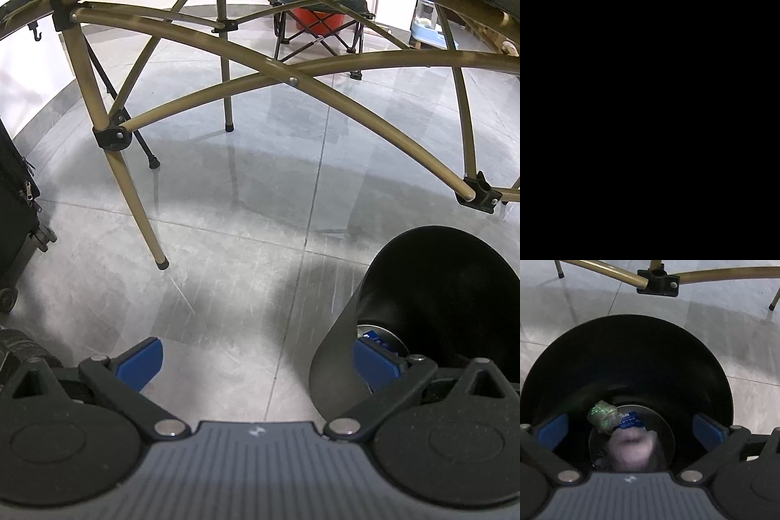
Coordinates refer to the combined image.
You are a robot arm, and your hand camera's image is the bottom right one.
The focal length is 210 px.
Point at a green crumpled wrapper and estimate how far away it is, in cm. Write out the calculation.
Position in the image: (602, 417)
Edge pixels: (595, 427), (614, 406)
Size in the image = √((614 - 595)² + (427 - 406)²) = 28 px
Real size ≈ 5.5 cm
Distance = focal length · real size / size in the image = 210 · 5.5 / 28 = 41.2 cm
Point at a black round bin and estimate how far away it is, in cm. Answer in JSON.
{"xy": [625, 342], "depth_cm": 27.7}
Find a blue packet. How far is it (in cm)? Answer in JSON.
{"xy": [630, 420], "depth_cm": 40.2}
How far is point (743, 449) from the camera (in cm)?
7.4
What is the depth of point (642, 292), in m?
0.228
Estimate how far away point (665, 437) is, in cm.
41.3
